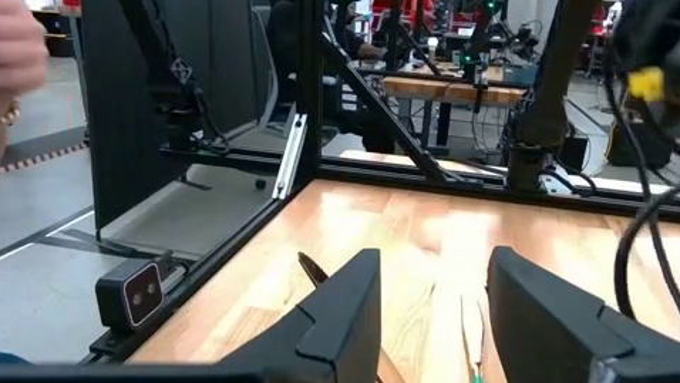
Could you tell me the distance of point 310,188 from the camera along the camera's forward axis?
77.0 cm

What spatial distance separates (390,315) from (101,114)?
241.5 centimetres

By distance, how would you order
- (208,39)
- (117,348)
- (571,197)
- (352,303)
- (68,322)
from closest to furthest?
(352,303), (117,348), (571,197), (68,322), (208,39)

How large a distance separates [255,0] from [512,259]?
3920 millimetres

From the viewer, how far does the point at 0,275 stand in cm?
211.6

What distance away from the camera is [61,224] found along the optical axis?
262.2 cm

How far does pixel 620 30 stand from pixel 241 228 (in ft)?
1.55

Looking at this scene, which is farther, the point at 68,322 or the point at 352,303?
the point at 68,322

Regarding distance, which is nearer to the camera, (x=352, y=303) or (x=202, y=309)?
(x=352, y=303)

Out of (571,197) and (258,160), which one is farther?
(258,160)

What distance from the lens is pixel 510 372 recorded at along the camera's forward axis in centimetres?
8.9

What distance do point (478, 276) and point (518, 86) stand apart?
1.82 m

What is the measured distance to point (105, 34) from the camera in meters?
2.43

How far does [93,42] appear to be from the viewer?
2365 mm

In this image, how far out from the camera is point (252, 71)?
3.86 m

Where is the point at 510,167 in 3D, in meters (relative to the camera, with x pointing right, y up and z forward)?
(0.272, 0.039, 0.724)

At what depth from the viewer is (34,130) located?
13.256 ft

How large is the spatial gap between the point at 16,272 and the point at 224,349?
2183 millimetres

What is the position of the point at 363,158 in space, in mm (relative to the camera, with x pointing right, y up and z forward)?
(47, 62, 899)

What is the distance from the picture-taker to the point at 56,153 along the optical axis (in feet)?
12.09

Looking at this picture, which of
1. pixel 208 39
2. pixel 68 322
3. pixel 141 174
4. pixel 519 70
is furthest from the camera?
pixel 208 39

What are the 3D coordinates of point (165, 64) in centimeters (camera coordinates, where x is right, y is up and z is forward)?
(-28.9, 21.2, 81.3)

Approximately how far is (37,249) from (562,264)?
247.9 cm
